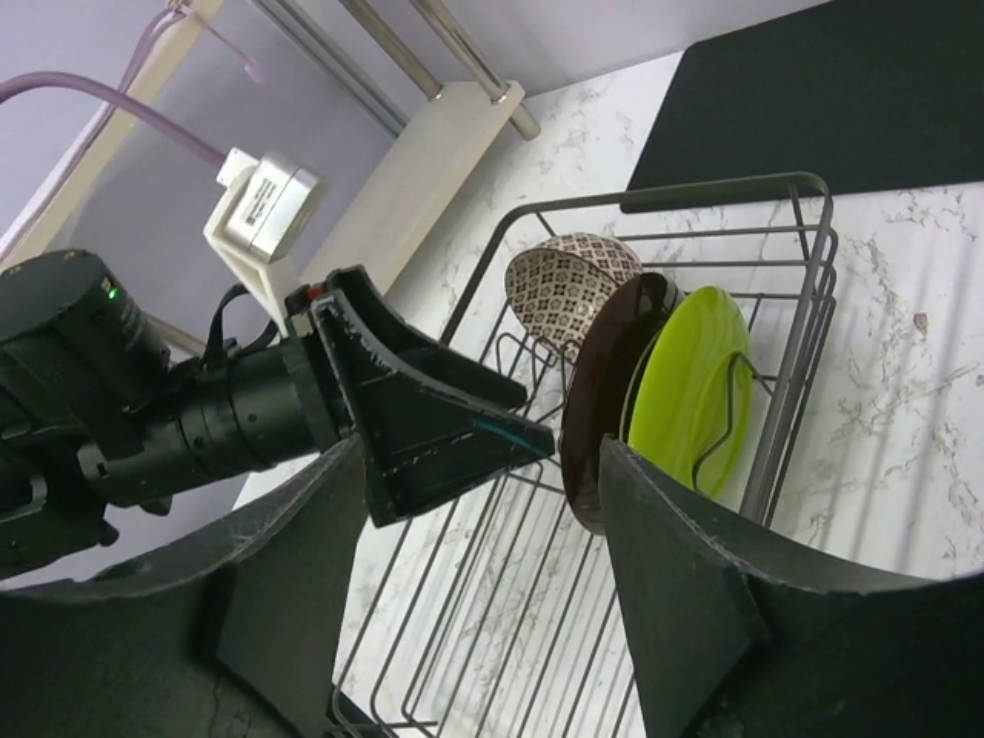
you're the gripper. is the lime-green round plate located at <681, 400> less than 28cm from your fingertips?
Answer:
Yes
